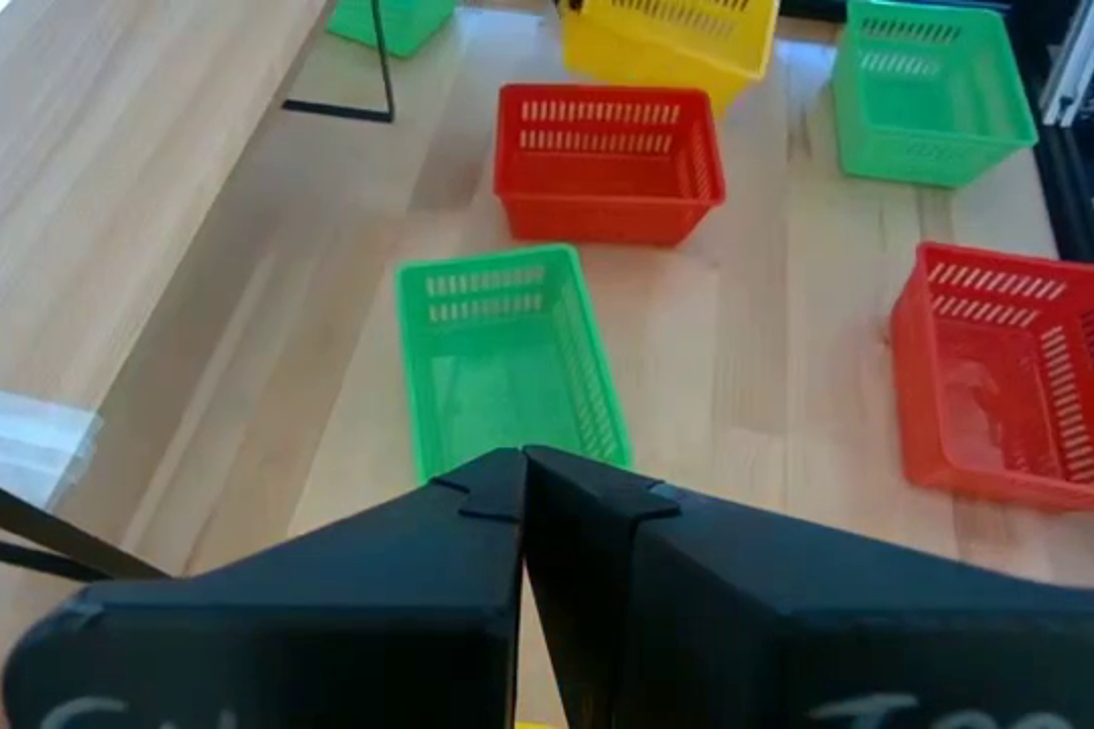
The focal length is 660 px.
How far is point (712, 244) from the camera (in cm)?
50.0
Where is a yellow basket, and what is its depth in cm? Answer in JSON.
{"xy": [641, 41], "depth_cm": 49.6}
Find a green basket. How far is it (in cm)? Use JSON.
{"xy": [932, 110], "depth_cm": 57.6}
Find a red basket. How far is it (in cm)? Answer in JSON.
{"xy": [608, 175], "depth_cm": 53.4}
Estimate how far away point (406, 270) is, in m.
0.42
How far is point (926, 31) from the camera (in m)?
0.58
